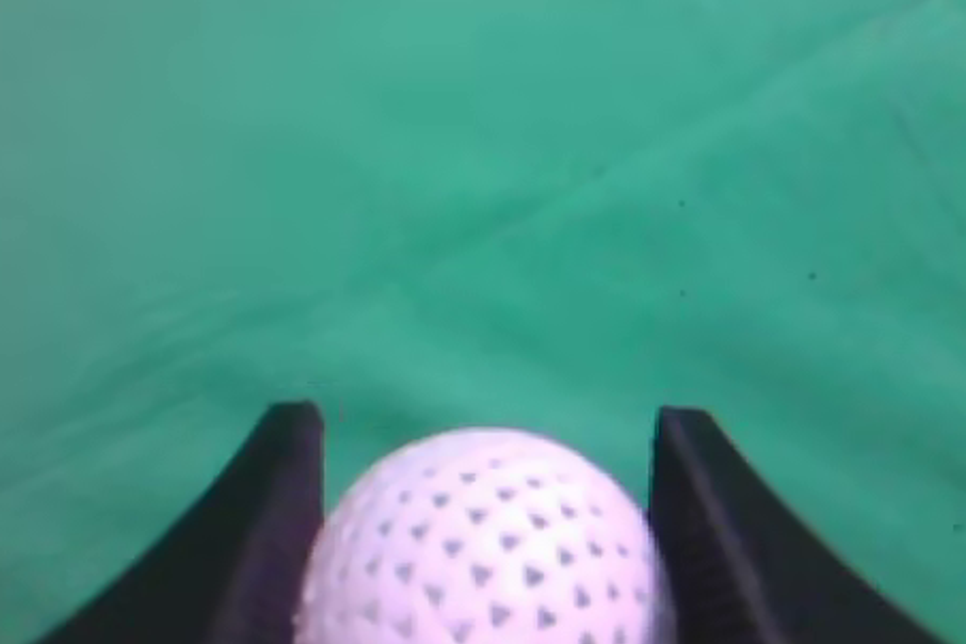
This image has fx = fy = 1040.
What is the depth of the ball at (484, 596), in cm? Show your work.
Physical span ≈ 3.4 cm
Edges: (301, 596), (668, 596)
Apparent span = 668 − 301 = 367 px
Depth = focal length × physical span / apparent span = 1040 × 3.4 / 367 = 9.6 cm
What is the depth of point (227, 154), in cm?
20.6
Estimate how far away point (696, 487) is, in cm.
9.8
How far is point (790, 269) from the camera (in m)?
0.206
